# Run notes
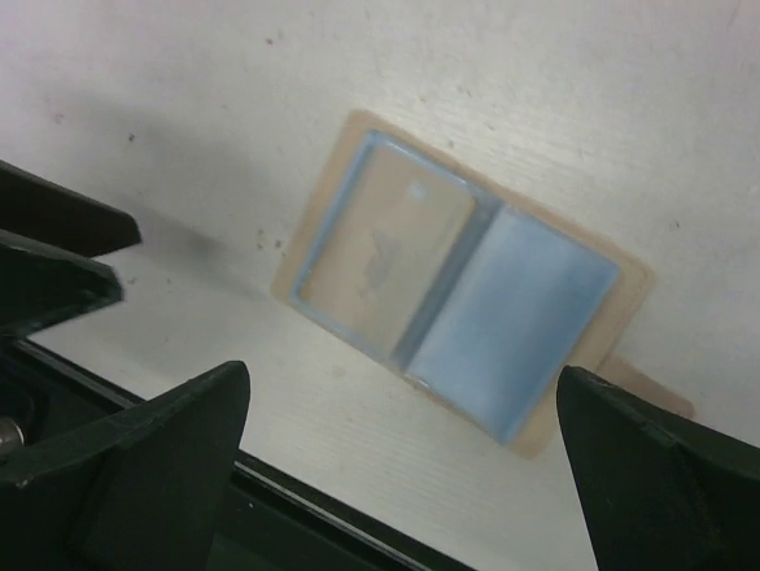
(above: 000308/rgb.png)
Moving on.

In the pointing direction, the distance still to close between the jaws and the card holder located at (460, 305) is 7.6 cm.
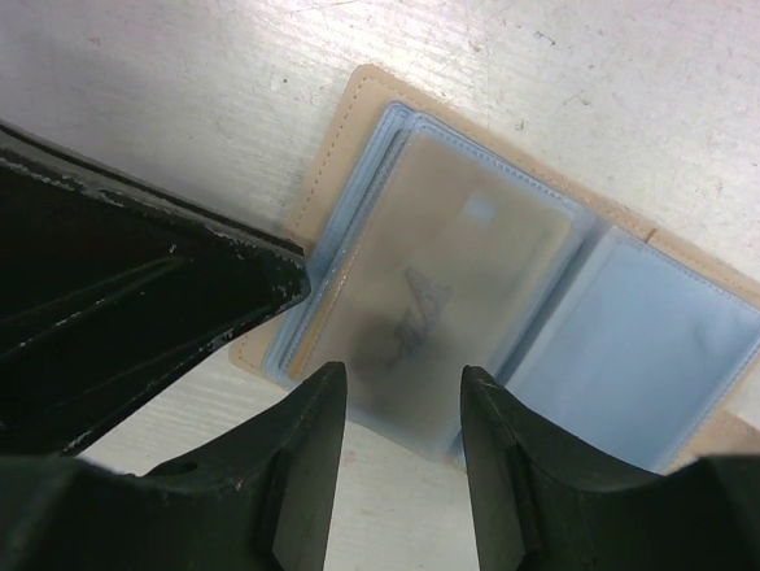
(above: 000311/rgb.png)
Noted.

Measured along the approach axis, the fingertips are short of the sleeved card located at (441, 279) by 2.9 cm.
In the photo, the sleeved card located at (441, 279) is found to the right of the gripper.
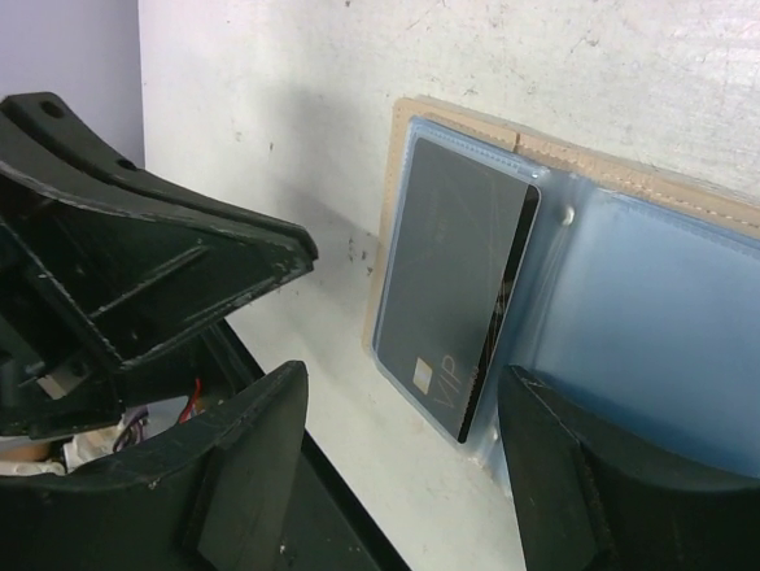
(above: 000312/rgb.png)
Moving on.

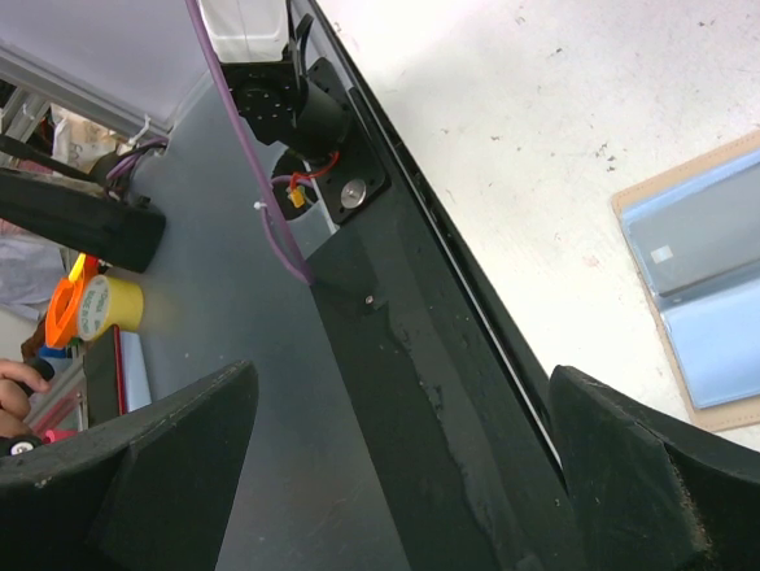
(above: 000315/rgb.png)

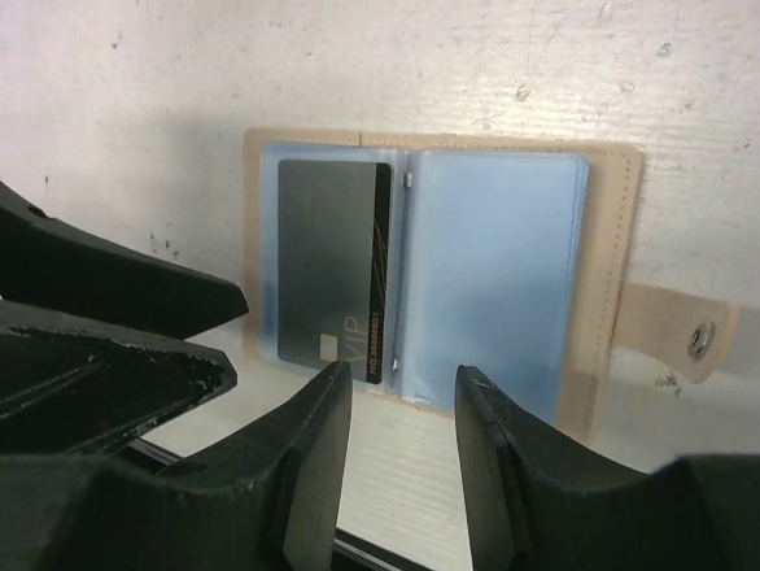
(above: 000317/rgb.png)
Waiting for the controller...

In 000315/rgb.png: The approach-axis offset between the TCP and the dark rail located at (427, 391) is 12.5 cm.
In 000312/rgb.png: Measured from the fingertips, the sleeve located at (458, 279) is 3.3 cm away.
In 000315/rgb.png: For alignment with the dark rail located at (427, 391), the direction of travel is right.
